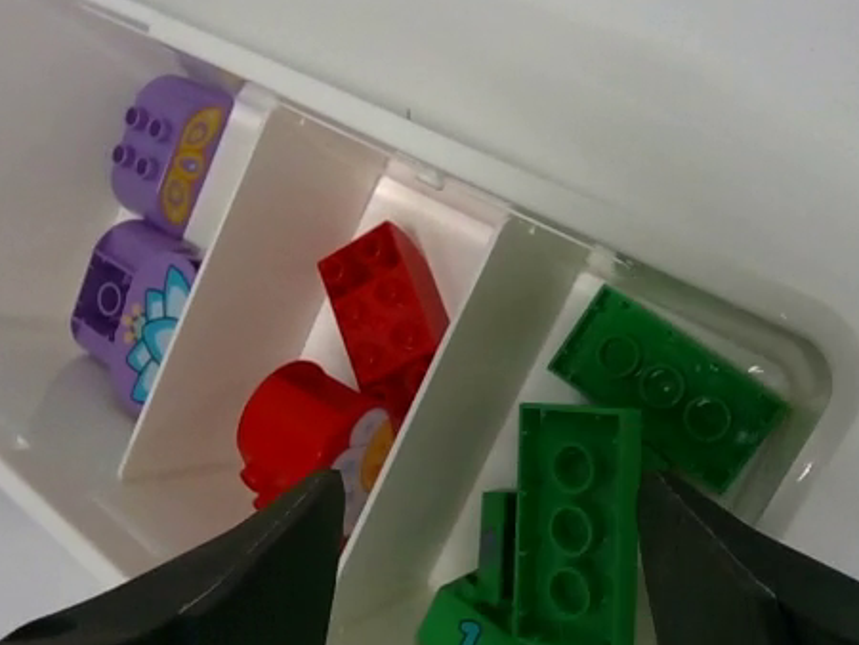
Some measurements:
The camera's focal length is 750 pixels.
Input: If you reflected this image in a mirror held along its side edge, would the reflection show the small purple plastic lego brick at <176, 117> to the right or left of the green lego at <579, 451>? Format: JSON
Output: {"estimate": "right"}
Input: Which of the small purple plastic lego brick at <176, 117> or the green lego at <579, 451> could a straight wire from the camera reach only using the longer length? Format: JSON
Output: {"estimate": "the small purple plastic lego brick"}
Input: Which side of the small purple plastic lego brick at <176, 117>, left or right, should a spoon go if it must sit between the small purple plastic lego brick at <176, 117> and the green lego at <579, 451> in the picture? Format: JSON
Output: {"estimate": "right"}
